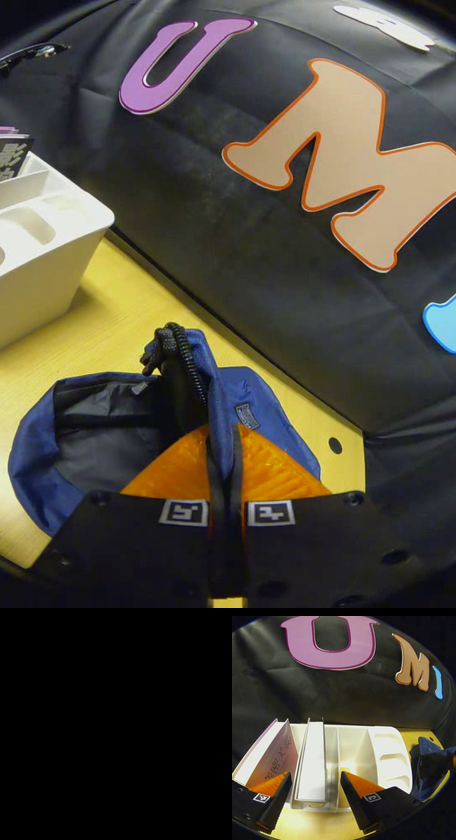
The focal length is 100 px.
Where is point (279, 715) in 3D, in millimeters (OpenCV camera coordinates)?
(-292, -68, 384)

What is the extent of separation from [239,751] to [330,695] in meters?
0.49

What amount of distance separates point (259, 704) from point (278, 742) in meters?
0.30

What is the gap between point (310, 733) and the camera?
153 mm

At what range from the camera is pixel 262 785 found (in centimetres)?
6.6

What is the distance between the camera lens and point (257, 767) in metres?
0.07

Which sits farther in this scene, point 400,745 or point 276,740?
point 400,745

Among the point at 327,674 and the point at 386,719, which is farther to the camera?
the point at 386,719

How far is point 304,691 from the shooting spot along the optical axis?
0.33m

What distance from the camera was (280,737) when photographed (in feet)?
0.46

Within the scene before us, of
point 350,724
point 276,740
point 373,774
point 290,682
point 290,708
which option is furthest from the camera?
point 350,724

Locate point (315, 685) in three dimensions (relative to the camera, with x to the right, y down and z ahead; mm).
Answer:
(-91, -176, 316)

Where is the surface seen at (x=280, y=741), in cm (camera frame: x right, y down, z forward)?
(-10.4, 2.6, 14.1)

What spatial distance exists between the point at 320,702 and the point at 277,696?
0.19 meters

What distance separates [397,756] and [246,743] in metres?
0.57

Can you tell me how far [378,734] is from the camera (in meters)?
0.26

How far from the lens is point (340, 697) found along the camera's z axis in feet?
1.18

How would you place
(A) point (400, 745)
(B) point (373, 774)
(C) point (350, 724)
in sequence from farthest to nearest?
1. (C) point (350, 724)
2. (A) point (400, 745)
3. (B) point (373, 774)

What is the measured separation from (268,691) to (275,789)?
0.39 metres

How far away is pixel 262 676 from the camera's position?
0.23 m

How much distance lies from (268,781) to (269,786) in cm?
1.5

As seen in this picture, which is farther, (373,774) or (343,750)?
(343,750)

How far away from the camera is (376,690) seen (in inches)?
13.35
